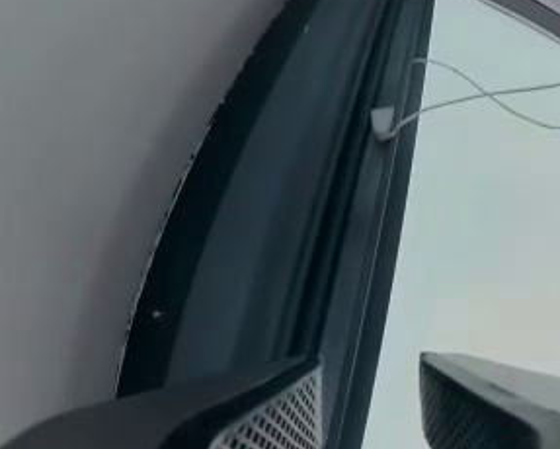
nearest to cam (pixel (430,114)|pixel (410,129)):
Pixel (410,129)
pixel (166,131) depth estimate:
210 mm
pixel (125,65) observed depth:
166 mm
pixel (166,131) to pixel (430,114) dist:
290 mm
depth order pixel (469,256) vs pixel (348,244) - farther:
Pixel (469,256)
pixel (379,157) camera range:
170 mm
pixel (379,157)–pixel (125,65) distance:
165 mm
